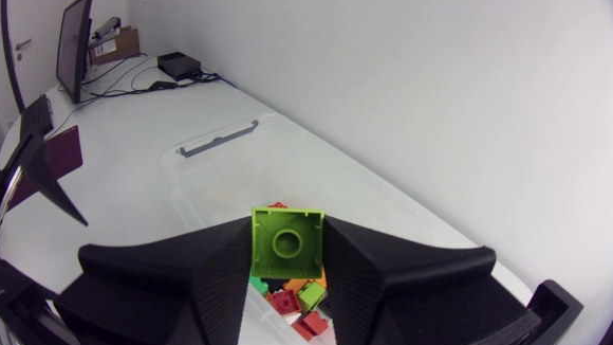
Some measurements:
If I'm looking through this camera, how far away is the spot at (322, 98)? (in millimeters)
587 mm.
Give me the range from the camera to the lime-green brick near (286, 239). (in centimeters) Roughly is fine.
About 10 cm.
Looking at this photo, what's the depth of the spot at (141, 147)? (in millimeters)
It's about 484 mm away.
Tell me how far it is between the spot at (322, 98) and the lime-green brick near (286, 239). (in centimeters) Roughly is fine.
About 53 cm, straight-line.
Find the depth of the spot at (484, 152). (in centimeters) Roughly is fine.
I'd say 37 cm.
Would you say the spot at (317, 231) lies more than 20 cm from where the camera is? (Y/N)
N
